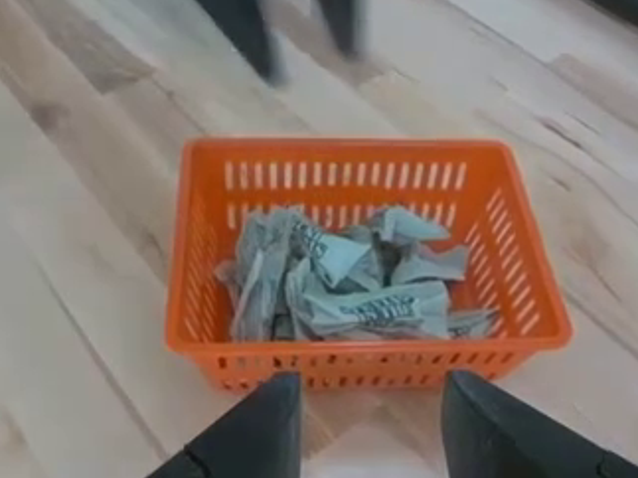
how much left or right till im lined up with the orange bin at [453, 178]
2.3 in right.
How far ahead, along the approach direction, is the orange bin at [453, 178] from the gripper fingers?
~8.7 in.
